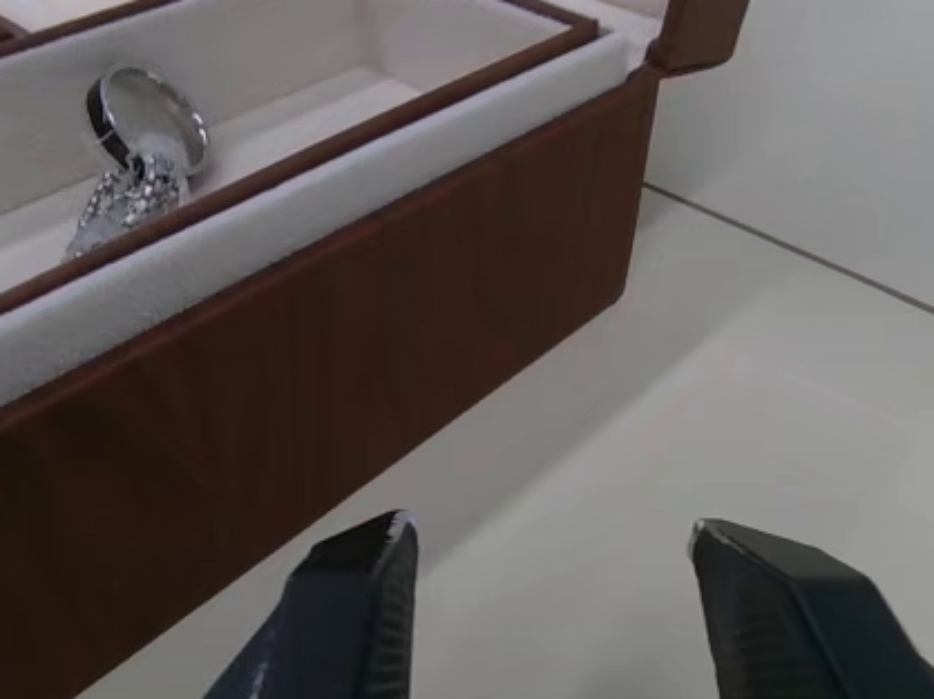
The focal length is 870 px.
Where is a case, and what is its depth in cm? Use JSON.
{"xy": [34, 452], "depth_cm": 9.9}
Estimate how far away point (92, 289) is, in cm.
9.9
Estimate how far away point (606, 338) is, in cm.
18.5
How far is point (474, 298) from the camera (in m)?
0.149
